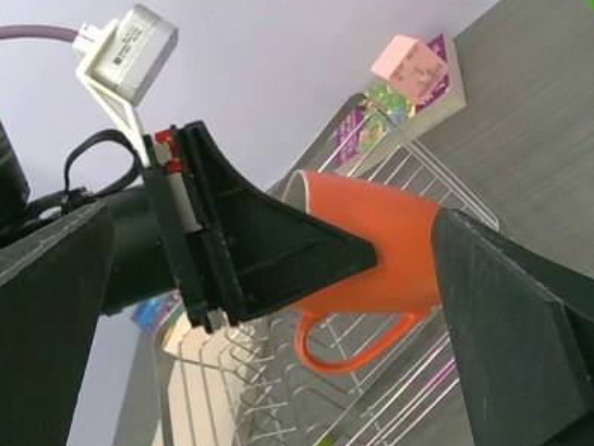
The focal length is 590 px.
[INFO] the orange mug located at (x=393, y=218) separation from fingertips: 0.19 metres
